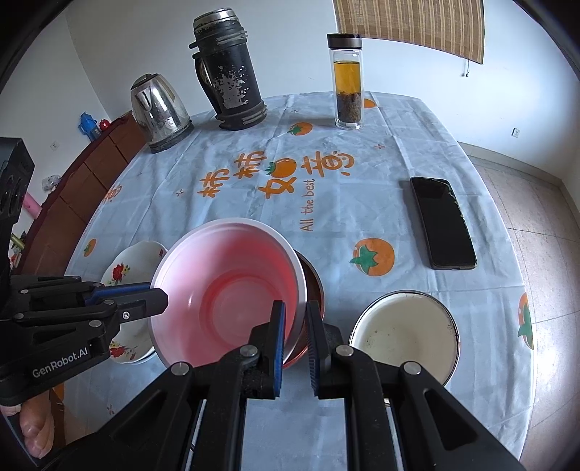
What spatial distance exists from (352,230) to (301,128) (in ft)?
0.993

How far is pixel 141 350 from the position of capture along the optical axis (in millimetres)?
199

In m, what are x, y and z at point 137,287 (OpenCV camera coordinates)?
(-0.112, 0.027, 0.131)

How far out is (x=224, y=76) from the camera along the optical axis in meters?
0.371

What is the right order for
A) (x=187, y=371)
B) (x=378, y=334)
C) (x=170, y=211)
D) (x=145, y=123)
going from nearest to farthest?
(x=187, y=371), (x=378, y=334), (x=170, y=211), (x=145, y=123)

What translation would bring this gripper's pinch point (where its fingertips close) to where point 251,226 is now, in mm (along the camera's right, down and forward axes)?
(-30, -52, 24)

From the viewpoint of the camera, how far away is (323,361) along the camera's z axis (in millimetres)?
74

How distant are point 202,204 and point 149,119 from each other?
1.351 ft

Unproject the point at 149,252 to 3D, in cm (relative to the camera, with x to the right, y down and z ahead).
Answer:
(-20.5, 0.4, 27.3)

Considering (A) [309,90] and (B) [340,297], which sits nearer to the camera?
(B) [340,297]

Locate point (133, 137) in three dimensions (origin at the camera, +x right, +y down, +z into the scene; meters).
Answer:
(-1.744, -1.229, 1.751)

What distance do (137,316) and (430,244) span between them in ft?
1.020

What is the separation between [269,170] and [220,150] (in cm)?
16.5

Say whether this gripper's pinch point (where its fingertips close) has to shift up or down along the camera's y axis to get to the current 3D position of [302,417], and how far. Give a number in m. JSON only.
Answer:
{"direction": "down", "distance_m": 0.132}

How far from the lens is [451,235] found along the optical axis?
0.811 ft

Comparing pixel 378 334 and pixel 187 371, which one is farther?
pixel 378 334

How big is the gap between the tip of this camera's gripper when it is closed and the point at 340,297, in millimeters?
123

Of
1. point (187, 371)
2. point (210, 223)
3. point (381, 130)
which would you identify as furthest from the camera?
point (381, 130)

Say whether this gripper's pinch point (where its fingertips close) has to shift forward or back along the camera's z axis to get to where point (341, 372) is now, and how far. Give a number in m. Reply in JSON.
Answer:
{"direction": "back", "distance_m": 0.057}

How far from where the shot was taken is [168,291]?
0.150 m

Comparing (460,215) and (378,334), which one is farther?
(460,215)

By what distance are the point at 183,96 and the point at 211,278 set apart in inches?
86.79

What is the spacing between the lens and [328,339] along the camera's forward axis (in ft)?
0.291

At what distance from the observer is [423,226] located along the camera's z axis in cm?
26.3

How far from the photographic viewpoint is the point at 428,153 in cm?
35.1

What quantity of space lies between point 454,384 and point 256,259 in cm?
24.8

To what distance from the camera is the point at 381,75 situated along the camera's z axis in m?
1.208
